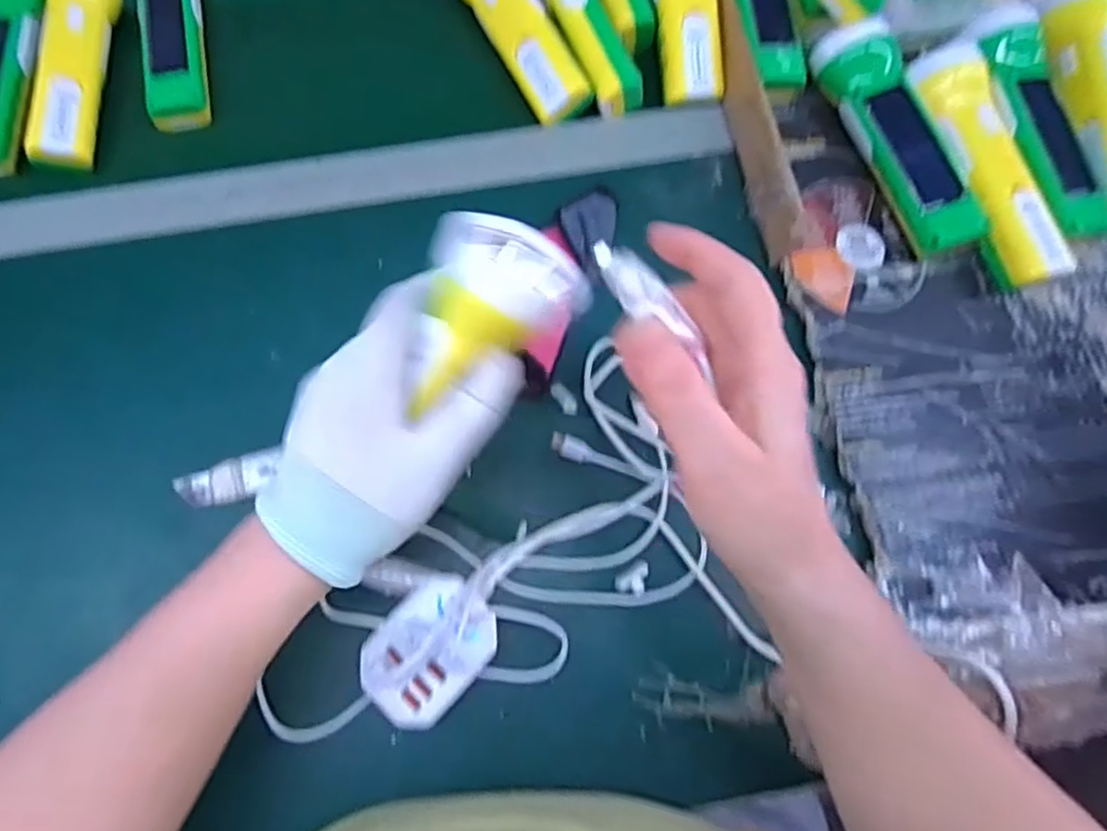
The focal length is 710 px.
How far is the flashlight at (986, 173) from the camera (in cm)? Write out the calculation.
Opposite edges: (936, 50), (1041, 282)
Physical size ≈ 17.2 cm
Apparent size = √((1041 - 936)² + (282 - 50)²) = 255 px
Distance from the camera = focal length × physical size / apparent size = 710 × 17.2 / 255 = 47.9 cm
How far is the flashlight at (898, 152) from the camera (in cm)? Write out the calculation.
Opposite edges: (839, 29), (950, 252)
Physical size ≈ 17.0 cm
Apparent size = √((950 - 839)² + (252 - 29)²) = 249 px
Distance from the camera = focal length × physical size / apparent size = 710 × 17.0 / 249 = 48.5 cm
